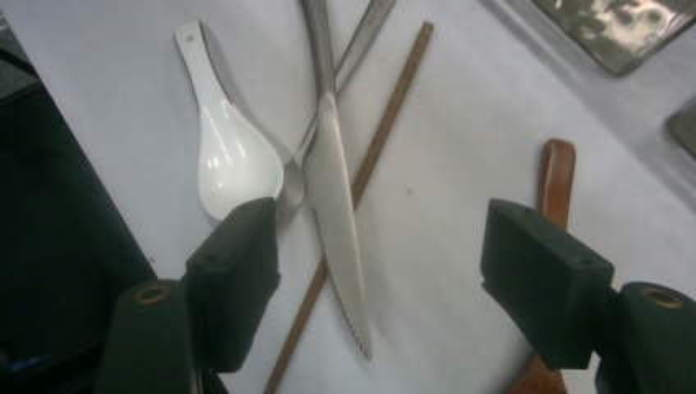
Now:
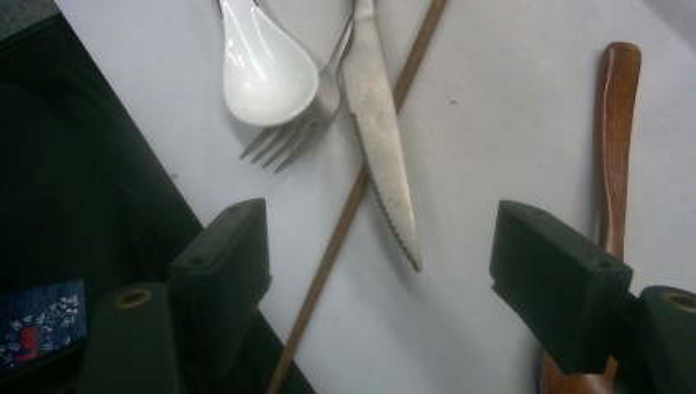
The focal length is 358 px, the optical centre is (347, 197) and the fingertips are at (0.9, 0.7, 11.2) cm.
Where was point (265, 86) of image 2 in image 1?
[236, 179]
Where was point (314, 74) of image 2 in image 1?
[279, 168]
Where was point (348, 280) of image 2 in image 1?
[308, 363]
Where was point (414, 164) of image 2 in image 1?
[372, 252]
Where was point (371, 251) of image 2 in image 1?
[330, 335]
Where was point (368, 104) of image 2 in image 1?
[329, 195]
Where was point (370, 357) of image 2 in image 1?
out of view
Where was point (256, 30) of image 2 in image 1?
[229, 126]
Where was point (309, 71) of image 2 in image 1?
[275, 165]
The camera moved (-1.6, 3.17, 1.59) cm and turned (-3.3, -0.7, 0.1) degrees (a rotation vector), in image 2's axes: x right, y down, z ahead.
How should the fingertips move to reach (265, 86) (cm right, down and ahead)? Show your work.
Match in image 1: (236, 179)
Lens distortion: small
Without the rotation = (236, 179) rotated by (3.3, 0.7, -0.1) degrees = (240, 159)
Disparity in y = 159 - 86 = 73 px
Pixels from centre = 159 - 197 = -38 px
Depth = (focal length × move down - pixels from centre × move ahead) / disparity = (358 × 3.17 - (-38) × 1.59) / 73 = (1134.86 - (-60.42)) / 73 = 1195.28 / 73 = 16.4 cm
Right of the camera = (x - centre x) × depth / focal length = (265 - 347) × 16.4 / 358 = -3.8 cm
Down from the camera = (y - centre y) × depth / focal length = (86 - 197) × 16.4 / 358 = -5.1 cm
From the fingertips = (right, down, depth) - fingertips = (-3.8, -5.1, 16.4) - (0.9, 0.7, 11.2) = (-4.7, -5.8, 5.2) cm
Would the fingertips close on that exact spot? no
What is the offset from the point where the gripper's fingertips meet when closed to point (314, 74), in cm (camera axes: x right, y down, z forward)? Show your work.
Match in image 1: (279, 168)
Lens distortion: small
Without the rotation = (279, 168) rotated by (3.3, 0.7, -0.1) degrees = (283, 147)
Disparity in y = 147 - 74 = 73 px
Pixels from centre = 147 - 197 = -50 px
Depth = (focal length × move down - pixels from centre × move ahead) / disparity = (358 × 3.17 - (-50) × 1.59) / 73 = (1134.86 - (-79.5)) / 73 = 1214.36 / 73 = 16.6 cm
Right of the camera = (x - centre x) × depth / focal length = (314 - 347) × 16.6 / 358 = -1.5 cm
Down from the camera = (y - centre y) × depth / focal length = (74 - 197) × 16.6 / 358 = -5.7 cm
From the fingertips = (right, down, depth) - fingertips = (-1.5, -5.7, 16.6) - (0.9, 0.7, 11.2) = (-2.4, -6.4, 5.4) cm
Would the fingertips close on that exact spot? no
